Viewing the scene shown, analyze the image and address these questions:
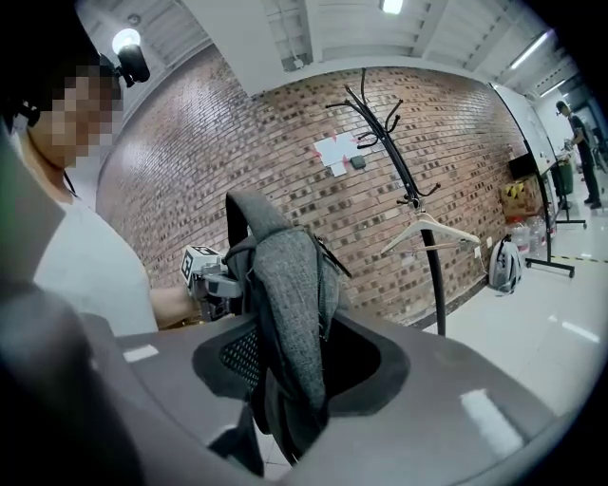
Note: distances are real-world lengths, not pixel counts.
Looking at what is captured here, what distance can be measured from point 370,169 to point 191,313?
1183mm

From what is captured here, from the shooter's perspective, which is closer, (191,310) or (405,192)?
(191,310)

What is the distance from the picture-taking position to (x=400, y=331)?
6.1 cm

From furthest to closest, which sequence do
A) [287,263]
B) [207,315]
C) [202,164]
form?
[202,164], [207,315], [287,263]

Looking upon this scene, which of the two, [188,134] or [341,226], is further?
[188,134]

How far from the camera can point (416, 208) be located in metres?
0.538

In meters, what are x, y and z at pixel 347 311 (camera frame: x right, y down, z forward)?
(0.028, 0.046, 0.086)

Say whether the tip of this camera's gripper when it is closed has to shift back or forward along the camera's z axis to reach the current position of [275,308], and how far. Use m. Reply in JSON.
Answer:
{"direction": "back", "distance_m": 0.031}

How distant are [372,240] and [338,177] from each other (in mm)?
496

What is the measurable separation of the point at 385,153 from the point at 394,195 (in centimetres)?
32.5

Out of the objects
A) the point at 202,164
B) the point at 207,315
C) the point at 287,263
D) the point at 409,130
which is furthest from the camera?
the point at 202,164

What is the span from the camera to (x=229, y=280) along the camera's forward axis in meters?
0.200

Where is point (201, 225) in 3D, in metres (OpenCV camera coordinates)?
(-0.906, -0.145, 1.102)

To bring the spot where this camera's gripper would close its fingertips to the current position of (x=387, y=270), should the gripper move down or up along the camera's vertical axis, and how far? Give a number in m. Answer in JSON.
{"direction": "down", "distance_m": 0.148}

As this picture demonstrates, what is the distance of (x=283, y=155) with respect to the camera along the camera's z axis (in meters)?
0.978

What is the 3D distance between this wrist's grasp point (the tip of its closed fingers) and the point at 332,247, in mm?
891

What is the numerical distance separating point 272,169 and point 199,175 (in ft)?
2.444

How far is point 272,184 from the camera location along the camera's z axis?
1.001 metres

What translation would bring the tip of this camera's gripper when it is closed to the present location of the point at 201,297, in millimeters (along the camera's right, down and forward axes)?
(-203, 61, 139)

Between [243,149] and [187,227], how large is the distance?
87.3 cm

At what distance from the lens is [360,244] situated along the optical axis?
0.948 metres

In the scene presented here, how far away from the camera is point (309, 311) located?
7.7 centimetres

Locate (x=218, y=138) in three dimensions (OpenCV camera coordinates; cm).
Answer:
(-80.6, -96.6, 104.1)

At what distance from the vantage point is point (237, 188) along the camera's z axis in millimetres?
1037

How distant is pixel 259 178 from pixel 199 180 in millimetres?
627

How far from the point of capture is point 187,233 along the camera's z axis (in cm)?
113.2

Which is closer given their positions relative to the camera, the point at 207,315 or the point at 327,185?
the point at 207,315
